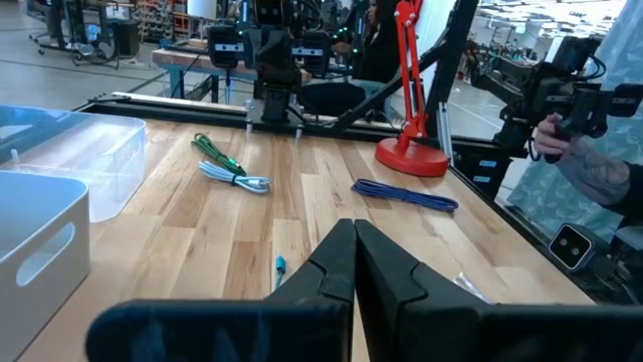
Looking at this frame, how far are the fingertips from the white bin at column 43, row 200?

roughly 30.4 centimeters

